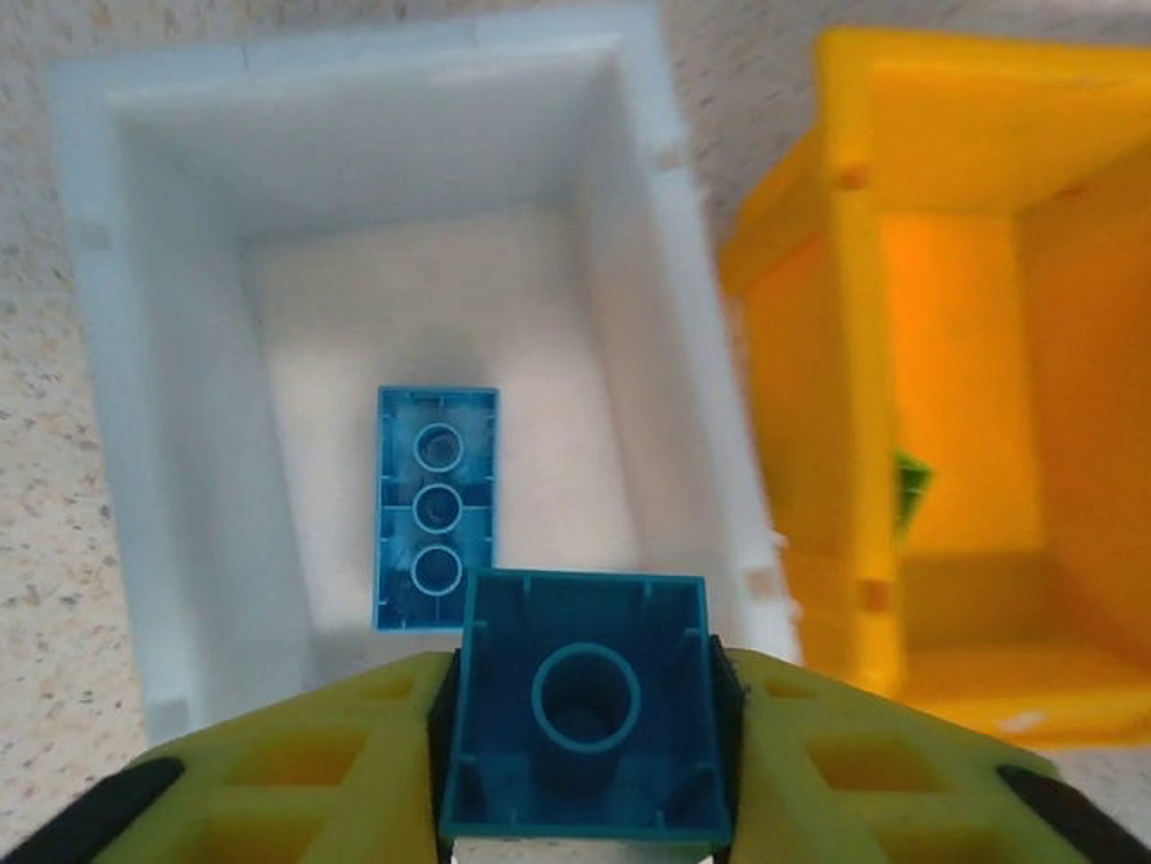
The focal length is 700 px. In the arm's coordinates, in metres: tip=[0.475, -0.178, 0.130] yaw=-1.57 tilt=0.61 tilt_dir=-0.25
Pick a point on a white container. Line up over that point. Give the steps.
White container: pixel (362, 90)
Spot straight below the gripper: (521, 592)
Error right in the image: about -0.040 m
Error up in the image: about 0.111 m
Image right, in the arm's axes = (cos(yaw), sin(yaw)) = (cos(-1.57), sin(-1.57)) = (0.001, -1.000)
Image up, in the arm's axes = (-sin(yaw), cos(yaw)) = (1.000, 0.001)
Move = error right * image right + error up * image up = -0.040 * (0.001, -1.000) + 0.111 * (1.000, 0.001) = (0.111, 0.040) m
Target = tip + move = (0.475, -0.178) + (0.111, 0.040) = (0.586, -0.138) m
Length of the move = sqrt(0.111^2 + 0.040^2) = 0.118 m
Lined up already (within 0.02 m)? 0.118 >= 0.02, so no
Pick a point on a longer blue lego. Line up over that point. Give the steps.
Longer blue lego: pixel (436, 508)
Spot straight below the gripper: (521, 592)
Error right in the image: about -0.024 m
Error up in the image: about 0.024 m
Image right, in the arm's axes = (cos(yaw), sin(yaw)) = (cos(-1.57), sin(-1.57)) = (0.001, -1.000)
Image up, in the arm's axes = (-sin(yaw), cos(yaw)) = (1.000, 0.001)
Move = error right * image right + error up * image up = -0.024 * (0.001, -1.000) + 0.024 * (1.000, 0.001) = (0.024, 0.024) m
Target = tip + move = (0.475, -0.178) + (0.024, 0.024) = (0.499, -0.154) m
Length of the move = sqrt(0.024^2 + 0.024^2) = 0.034 m
Lined up already (within 0.02 m)? 0.034 >= 0.02, so no
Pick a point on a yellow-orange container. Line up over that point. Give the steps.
Yellow-orange container: pixel (934, 359)
Spot straight below the gripper: (521, 592)
Error right in the image: about 0.135 m
Error up in the image: about 0.074 m
Image right, in the arm's axes = (cos(yaw), sin(yaw)) = (cos(-1.57), sin(-1.57)) = (0.001, -1.000)
Image up, in the arm's axes = (-sin(yaw), cos(yaw)) = (1.000, 0.001)
Move = error right * image right + error up * image up = 0.135 * (0.001, -1.000) + 0.074 * (1.000, 0.001) = (0.074, -0.135) m
Target = tip + move = (0.475, -0.178) + (0.074, -0.135) = (0.549, -0.313) m
Length of the move = sqrt(0.074^2 + (-0.135)^2) = 0.154 m
Lined up already (within 0.02 m)? 0.154 >= 0.02, so no
